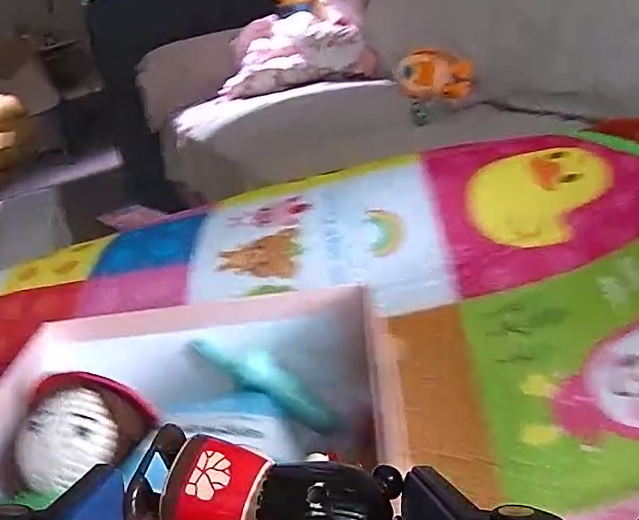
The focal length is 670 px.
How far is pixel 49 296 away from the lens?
543 millimetres

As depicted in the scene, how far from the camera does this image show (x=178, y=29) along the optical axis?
2328 millimetres

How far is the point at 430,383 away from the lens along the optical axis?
1.249 ft

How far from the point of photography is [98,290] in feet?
1.753

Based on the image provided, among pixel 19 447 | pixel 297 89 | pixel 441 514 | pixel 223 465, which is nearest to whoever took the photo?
pixel 441 514

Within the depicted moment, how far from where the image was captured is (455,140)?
1220 mm

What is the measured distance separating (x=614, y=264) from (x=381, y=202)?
0.206 meters

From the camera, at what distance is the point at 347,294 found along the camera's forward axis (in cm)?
35.9

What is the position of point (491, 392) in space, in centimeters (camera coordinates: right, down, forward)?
(9.7, 7.2, 36.1)

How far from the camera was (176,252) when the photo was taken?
557mm

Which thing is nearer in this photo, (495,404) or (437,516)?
(437,516)

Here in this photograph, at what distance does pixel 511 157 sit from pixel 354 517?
1.580 feet

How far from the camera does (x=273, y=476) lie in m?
0.127

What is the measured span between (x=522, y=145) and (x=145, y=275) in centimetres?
34.2

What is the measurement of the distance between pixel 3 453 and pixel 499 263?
0.344m

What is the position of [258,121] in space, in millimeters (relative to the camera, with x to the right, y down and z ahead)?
(-148, -346, 1634)

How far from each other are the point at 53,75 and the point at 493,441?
443.6 cm

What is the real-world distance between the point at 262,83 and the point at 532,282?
1646 mm

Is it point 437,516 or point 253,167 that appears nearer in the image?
point 437,516

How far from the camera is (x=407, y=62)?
1.577 meters

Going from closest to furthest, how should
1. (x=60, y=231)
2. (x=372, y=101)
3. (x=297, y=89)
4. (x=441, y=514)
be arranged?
1. (x=441, y=514)
2. (x=60, y=231)
3. (x=372, y=101)
4. (x=297, y=89)

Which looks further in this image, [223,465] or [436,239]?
[436,239]

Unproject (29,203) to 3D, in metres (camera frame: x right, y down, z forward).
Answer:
(-0.682, -0.144, 1.479)
